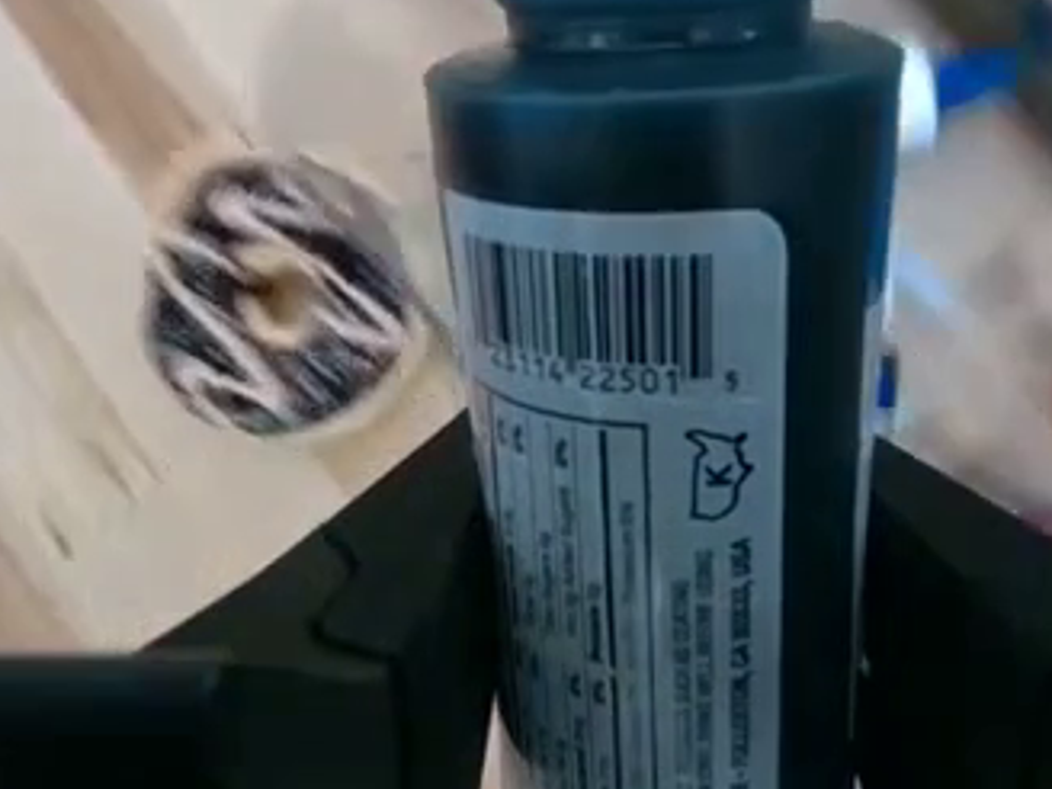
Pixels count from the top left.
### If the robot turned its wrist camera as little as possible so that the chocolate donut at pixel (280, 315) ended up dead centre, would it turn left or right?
left

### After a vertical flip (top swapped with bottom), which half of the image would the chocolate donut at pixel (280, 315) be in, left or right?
left

